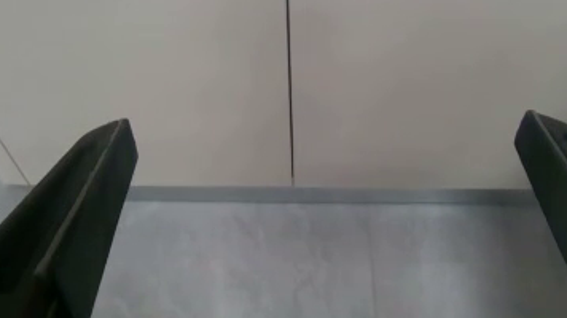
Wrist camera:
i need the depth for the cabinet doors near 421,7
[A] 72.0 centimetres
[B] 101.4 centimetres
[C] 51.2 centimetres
[C] 51.2 centimetres
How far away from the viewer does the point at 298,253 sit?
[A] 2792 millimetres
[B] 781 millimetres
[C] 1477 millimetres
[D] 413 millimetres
[B] 781 millimetres
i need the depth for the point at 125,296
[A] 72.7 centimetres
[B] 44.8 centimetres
[A] 72.7 centimetres
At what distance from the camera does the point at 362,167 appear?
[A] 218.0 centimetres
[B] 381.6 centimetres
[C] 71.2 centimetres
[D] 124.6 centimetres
[C] 71.2 centimetres
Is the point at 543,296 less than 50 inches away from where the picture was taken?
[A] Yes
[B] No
[A] Yes
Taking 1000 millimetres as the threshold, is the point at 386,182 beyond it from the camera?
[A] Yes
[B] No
[B] No
